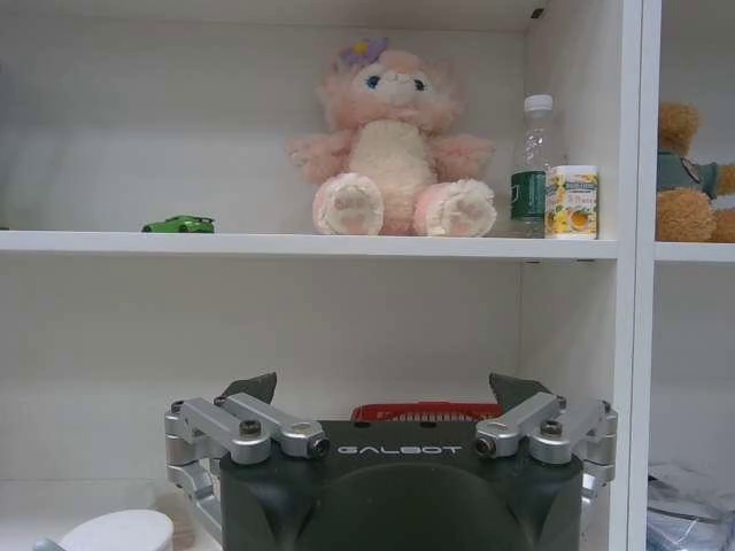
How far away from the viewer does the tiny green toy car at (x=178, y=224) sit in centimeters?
47.9 centimetres
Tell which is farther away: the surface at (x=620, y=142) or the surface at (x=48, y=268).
the surface at (x=48, y=268)
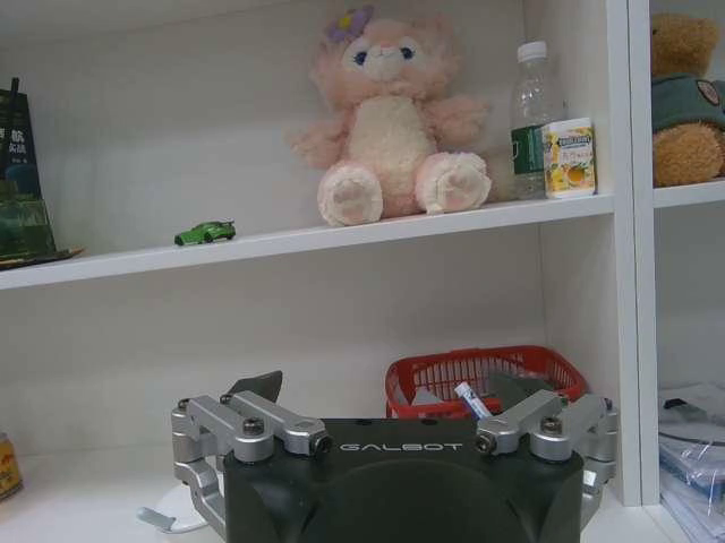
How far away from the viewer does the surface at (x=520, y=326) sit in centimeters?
70.3 centimetres
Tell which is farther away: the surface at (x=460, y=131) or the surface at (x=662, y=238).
the surface at (x=662, y=238)
